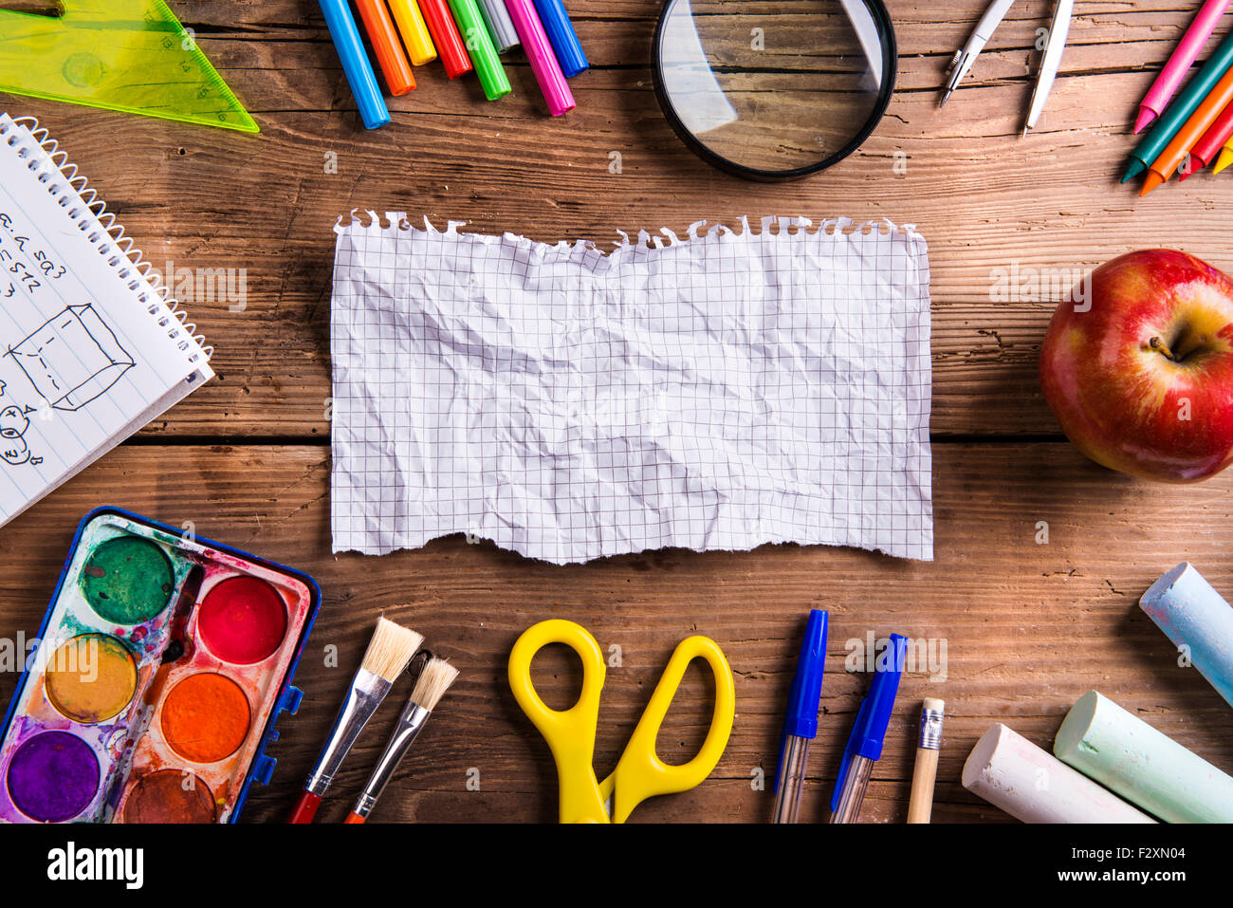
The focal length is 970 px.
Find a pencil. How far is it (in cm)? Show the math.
Pixel: (926, 761)
Endpoints: (917, 822), (933, 698)
Size in pixels = √((933 − 917)² + (822 − 698)²) = 125 px
Actual size ≈ 4.2 cm
Depth = focal length × actual size / size in pixels = 970 × 4.2 / 125 = 32.6 cm
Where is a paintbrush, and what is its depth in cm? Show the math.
Pixel: (358, 707)
Endpoints: (295, 821), (401, 625)
Size in pixels = √((401 − 295)² + (821 − 625)²) = 223 px
Actual size ≈ 7.5 cm
Depth = focal length × actual size / size in pixels = 970 × 7.5 / 223 = 32.6 cm
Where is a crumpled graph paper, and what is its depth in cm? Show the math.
Pixel: (632, 390)
Endpoints: (336, 390), (928, 390)
Size in pixels = 928 − 336 = 592 px
Actual size ≈ 20.9 cm
Depth = focal length × actual size / size in pixels = 970 × 20.9 / 592 = 34.2 cm
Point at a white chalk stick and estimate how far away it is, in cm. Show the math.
Pixel: (1039, 785)
Endpoints: (968, 758), (1153, 822)
Size in pixels = √((1153 − 968)² + (822 − 758)²) = 196 px
Actual size ≈ 6.5 cm
Depth = focal length × actual size / size in pixels = 970 × 6.5 / 196 = 32.2 cm
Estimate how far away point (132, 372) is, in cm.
33.0
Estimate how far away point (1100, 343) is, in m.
0.313
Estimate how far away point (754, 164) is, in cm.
34.3
